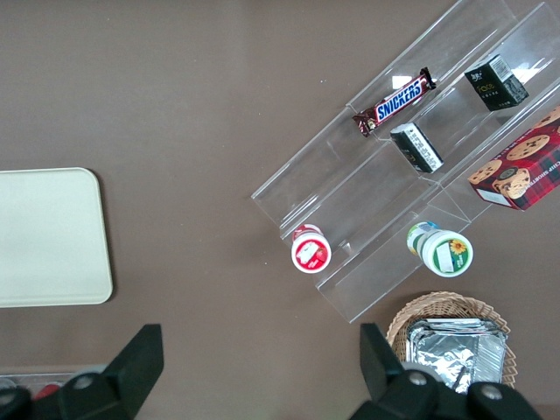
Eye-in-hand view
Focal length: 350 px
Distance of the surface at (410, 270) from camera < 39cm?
no
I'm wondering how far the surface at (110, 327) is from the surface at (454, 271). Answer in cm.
About 60.6cm apart.
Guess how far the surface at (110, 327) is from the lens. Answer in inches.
Estimated at 26.0in.
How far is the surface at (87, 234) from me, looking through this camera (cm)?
Close to 62.6cm.
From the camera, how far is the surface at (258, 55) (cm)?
The surface at (258, 55) sits about 57.3cm away.
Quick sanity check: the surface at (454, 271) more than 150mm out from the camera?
yes
